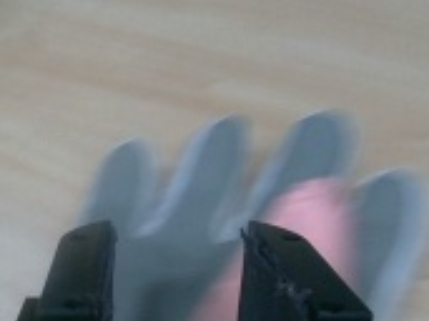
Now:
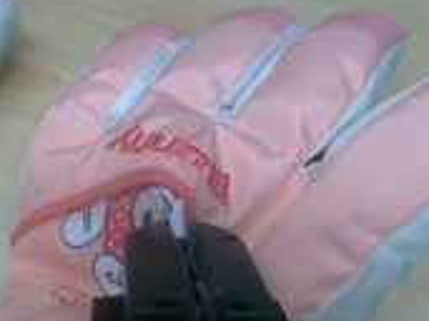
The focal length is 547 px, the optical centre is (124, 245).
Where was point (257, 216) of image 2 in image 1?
out of view
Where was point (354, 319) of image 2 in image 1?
out of view
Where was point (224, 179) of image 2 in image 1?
out of view
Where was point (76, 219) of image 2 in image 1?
out of view
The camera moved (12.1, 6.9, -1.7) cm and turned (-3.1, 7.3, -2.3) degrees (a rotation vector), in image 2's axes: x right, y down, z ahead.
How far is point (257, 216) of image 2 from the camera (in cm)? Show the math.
Same point in image 1: out of view, so can't triangulate
Depth by eye ≈ 12.5 cm
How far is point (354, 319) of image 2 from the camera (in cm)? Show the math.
Same point in image 1: out of view, so can't triangulate
Depth by eye ≈ 12.3 cm
